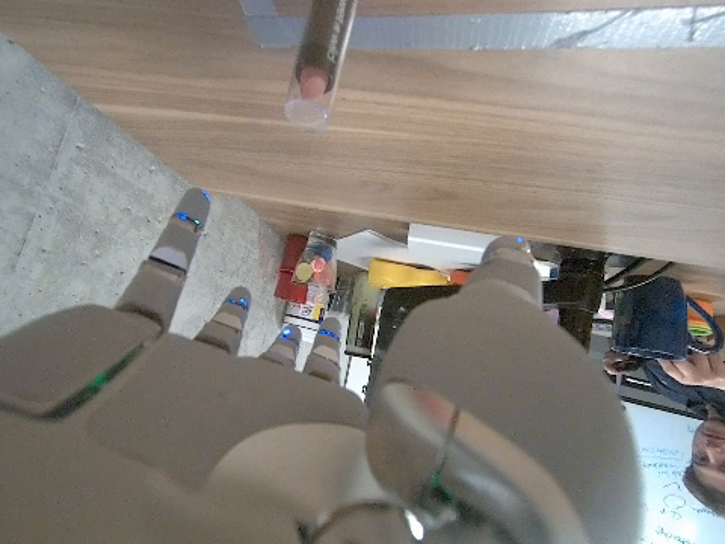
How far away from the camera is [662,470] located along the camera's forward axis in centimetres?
161.2

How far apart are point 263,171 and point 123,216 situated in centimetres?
16.9

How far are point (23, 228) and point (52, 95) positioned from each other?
11.2cm

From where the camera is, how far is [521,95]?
0.208 meters

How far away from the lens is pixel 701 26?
157 mm

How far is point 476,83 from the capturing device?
20.5 cm

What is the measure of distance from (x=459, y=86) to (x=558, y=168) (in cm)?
11.0

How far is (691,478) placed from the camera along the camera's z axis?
3.876 ft

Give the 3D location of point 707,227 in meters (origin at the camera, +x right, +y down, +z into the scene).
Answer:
(0.282, -0.033, 0.308)

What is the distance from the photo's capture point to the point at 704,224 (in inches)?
11.98

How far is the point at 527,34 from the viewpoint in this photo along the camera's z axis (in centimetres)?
17.1

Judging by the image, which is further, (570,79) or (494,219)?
(494,219)

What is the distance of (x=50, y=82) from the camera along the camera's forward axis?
0.272 metres

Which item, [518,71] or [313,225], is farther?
[313,225]

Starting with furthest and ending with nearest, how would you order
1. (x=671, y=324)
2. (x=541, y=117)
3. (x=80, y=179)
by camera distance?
1. (x=671, y=324)
2. (x=80, y=179)
3. (x=541, y=117)

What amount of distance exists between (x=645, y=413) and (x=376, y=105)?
6.757 ft

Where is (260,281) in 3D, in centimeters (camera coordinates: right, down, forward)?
(-22.4, 2.0, 70.7)
